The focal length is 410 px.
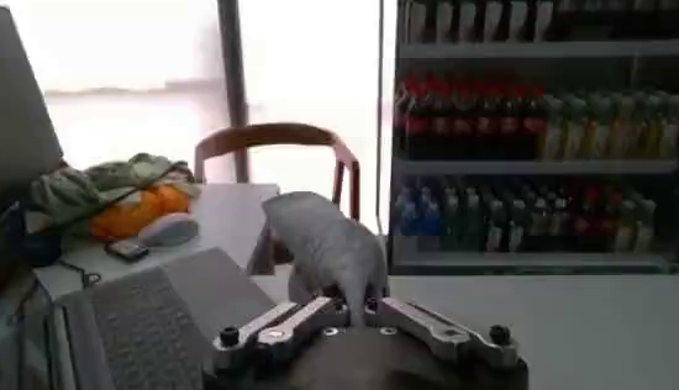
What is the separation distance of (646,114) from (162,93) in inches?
74.21

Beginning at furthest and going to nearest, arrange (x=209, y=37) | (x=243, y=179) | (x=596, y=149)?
1. (x=243, y=179)
2. (x=209, y=37)
3. (x=596, y=149)

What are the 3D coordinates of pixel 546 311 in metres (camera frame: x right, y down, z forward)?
(0.277, 0.156, 0.553)

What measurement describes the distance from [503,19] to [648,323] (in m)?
0.951

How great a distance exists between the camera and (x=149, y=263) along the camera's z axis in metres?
0.666

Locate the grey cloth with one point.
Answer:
(324, 247)

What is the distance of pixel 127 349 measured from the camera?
46.8 centimetres

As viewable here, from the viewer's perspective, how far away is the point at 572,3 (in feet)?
3.864

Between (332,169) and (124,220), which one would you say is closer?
(124,220)

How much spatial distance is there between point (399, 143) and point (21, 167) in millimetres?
1019

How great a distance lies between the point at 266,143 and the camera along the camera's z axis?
1.687 metres

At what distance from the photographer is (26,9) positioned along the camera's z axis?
172.8cm

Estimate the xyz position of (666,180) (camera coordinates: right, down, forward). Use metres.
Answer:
(1.097, -0.048, 1.393)

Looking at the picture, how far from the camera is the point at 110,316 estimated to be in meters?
0.524

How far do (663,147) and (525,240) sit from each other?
502 millimetres

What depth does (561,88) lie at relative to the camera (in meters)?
1.427

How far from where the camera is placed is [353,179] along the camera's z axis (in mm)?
1415

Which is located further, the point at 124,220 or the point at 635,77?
the point at 635,77
